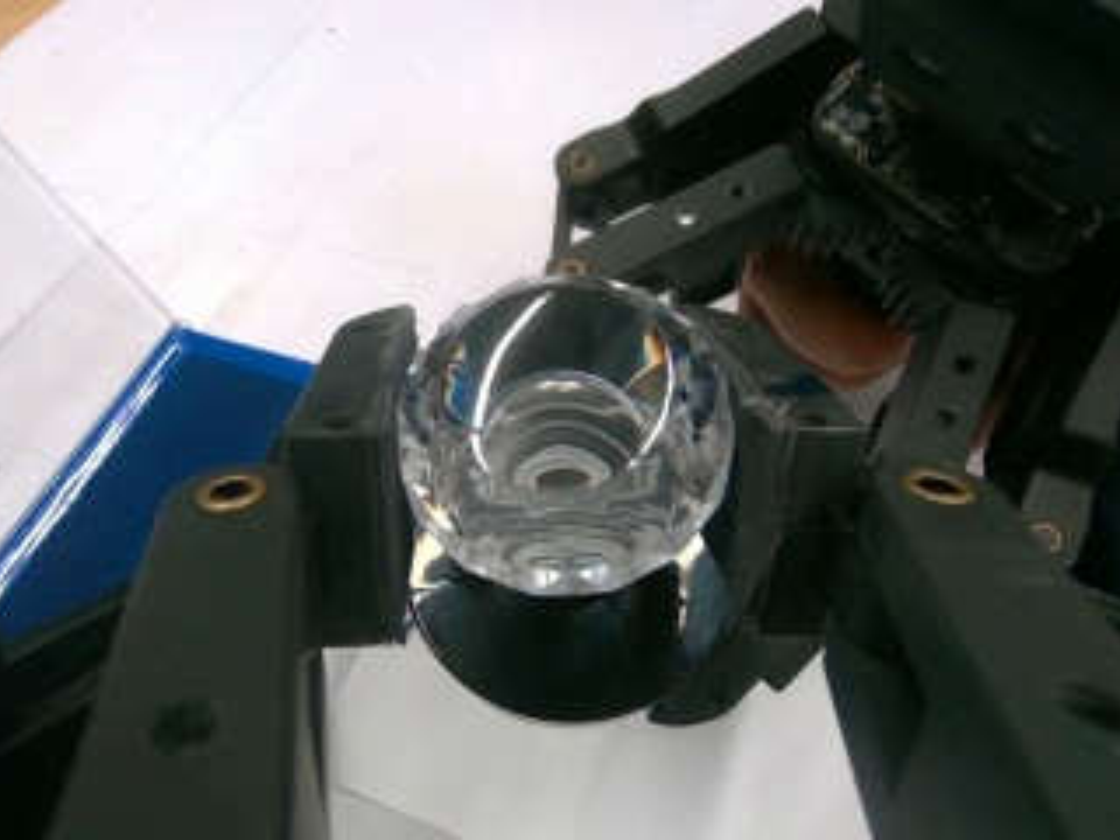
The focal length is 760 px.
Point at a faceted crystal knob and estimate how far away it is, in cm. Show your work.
Location: (568, 432)
Opposite edges: (567, 281), (567, 593)
Span in the image = 593 - 281 = 312 px
Physical span ≈ 3.9 cm
Distance from the camera = focal length * physical span / span in the image = 760 * 3.9 / 312 = 9.5 cm
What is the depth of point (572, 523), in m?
0.090
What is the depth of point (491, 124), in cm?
35.1
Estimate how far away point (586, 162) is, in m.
0.143
